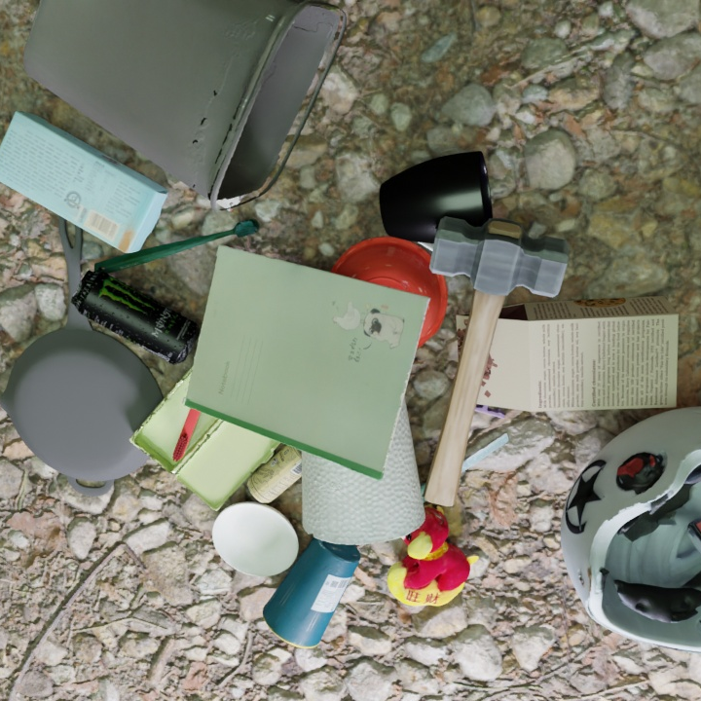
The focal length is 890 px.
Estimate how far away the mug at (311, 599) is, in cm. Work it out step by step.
Opposite edges: (332, 543), (284, 641)
Physical span across the view ~ 12.7 cm
Span in pixels = sqrt((332 - 284)**2 + (641 - 543)**2) = 109 px
Depth = focal length * physical span / span in pixels = 890 * 12.7 / 109 = 103.7 cm
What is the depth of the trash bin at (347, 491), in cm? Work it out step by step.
Opposite edges: (401, 405), (401, 537)
Physical span across the view ~ 14.1 cm
Span in pixels = 537 - 405 = 132 px
Depth = focal length * physical span / span in pixels = 890 * 14.1 / 132 = 95.1 cm
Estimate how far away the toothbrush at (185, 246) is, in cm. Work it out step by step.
Opposite edges: (93, 269), (258, 224)
Physical span across the view ~ 18.5 cm
Span in pixels = sqrt((258 - 93)**2 + (269 - 224)**2) = 171 px
Depth = focal length * physical span / span in pixels = 890 * 18.5 / 171 = 96.3 cm
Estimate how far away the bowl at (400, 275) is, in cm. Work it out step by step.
Opposite edges: (349, 248), (441, 326)
Physical span across the view ~ 12.6 cm
Span in pixels = sqrt((441 - 349)**2 + (326 - 248)**2) = 121 px
Depth = focal length * physical span / span in pixels = 890 * 12.6 / 121 = 92.7 cm
